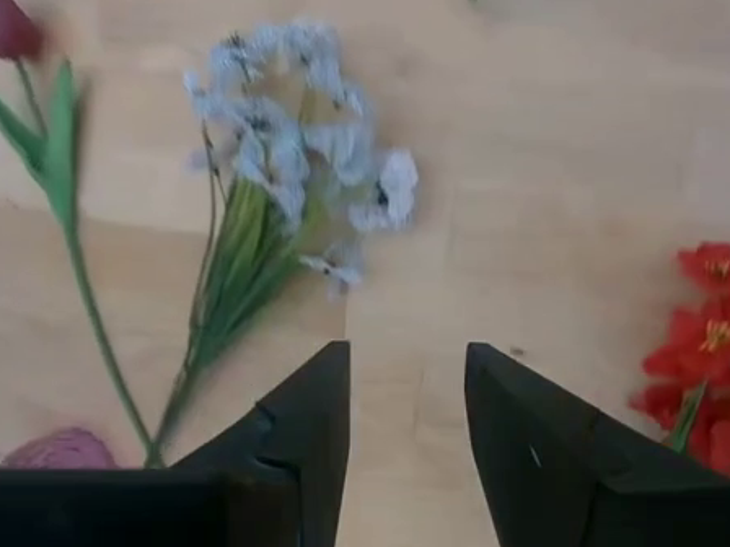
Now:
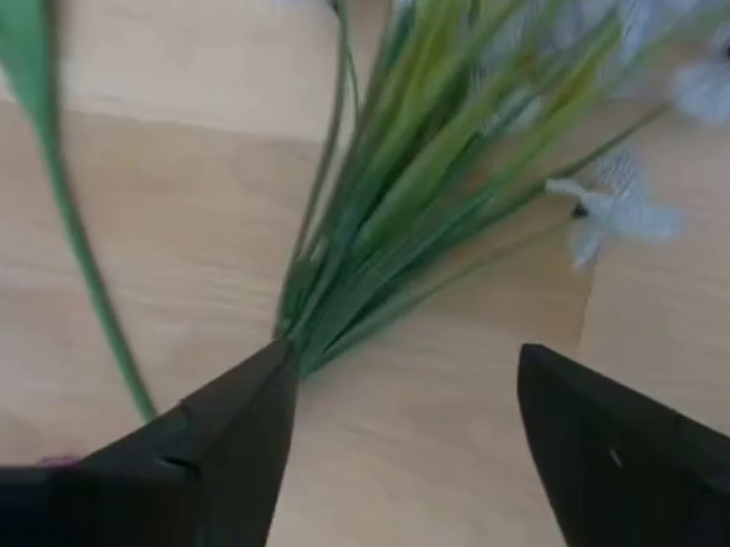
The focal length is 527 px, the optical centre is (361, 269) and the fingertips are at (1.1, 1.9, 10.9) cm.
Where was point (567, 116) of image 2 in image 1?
[310, 227]
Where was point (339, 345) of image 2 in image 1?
[225, 343]
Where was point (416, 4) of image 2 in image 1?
[240, 170]
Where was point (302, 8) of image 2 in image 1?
[199, 173]
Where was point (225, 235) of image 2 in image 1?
[163, 284]
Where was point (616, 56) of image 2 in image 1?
[323, 201]
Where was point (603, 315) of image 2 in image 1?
[347, 322]
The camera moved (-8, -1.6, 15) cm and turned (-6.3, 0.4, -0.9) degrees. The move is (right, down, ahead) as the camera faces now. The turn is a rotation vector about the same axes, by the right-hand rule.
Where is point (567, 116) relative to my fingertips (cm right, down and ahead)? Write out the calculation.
Same point in image 1: (310, 227)
Lens distortion: small
With the camera's turn undone = (310, 227) rotated by (6.3, -0.4, 0.9) degrees = (307, 167)
Parallax in x = 307 − 567 = -260 px
Pixels from centre = 307 − 361 = -54 px
Depth = (focal length × move right − pixels from centre × move ahead) / parallax = (527 × (-8) − (-54) × 15) / (-260) = (-4216 − (-810)) / (-260) = -3406 / (-260) = 13.1 cm
Right of the camera = (x − centre x) × depth / focal length = (567 − 361) × 13.1 / 527 = 5.1 cm
Down from the camera = (y − centre y) × depth / focal length = (116 − 269) × 13.1 / 527 = -3.8 cm
From the fingertips = (right, down, depth) − fingertips = (5.1, -3.8, 13.1) − (1.1, 1.9, 10.9) = (4.0, -5.7, 2.2) cm
Between the fingers? no
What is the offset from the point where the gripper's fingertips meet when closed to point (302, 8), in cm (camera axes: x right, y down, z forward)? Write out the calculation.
Same point in image 1: (199, 173)
Lens distortion: small
With the camera's turn undone = (199, 173) rotated by (6.3, -0.4, 0.9) degrees = (193, 109)
Parallax in x = 193 − 302 = -109 px
Pixels from centre = 193 − 361 = -168 px
Depth = (focal length × move right − pixels from centre × move ahead) / parallax = (527 × (-8) − (-168) × 15) / (-109) = (-4216 − (-2520)) / (-109) = -1696 / (-109) = 15.6 cm
Right of the camera = (x − centre x) × depth / focal length = (302 − 361) × 15.6 / 527 = -1.7 cm
Down from the camera = (y − centre y) × depth / focal length = (8 − 269) × 15.6 / 527 = -7.7 cm
From the fingertips = (right, down, depth) − fingertips = (-1.7, -7.7, 15.6) − (1.1, 1.9, 10.9) = (-2.8, -9.6, 4.7) cm
Between the fingers? no
